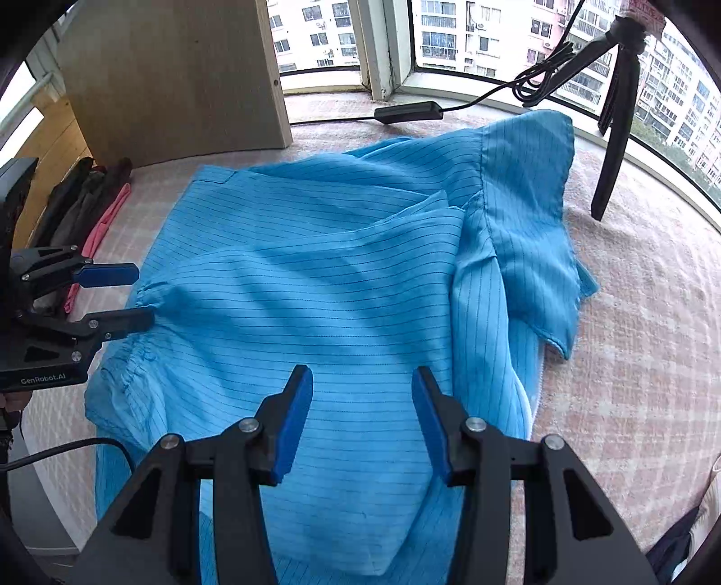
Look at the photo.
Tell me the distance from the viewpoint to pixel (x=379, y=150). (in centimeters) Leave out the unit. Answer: 18.6
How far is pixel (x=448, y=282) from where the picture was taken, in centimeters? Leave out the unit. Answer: 13.4
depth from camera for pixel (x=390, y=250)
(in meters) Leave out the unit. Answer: 0.150
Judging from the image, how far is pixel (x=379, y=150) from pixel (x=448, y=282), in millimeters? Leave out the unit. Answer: 120
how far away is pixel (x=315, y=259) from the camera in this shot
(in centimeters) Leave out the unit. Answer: 16.3
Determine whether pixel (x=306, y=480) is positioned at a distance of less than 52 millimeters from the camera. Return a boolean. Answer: false
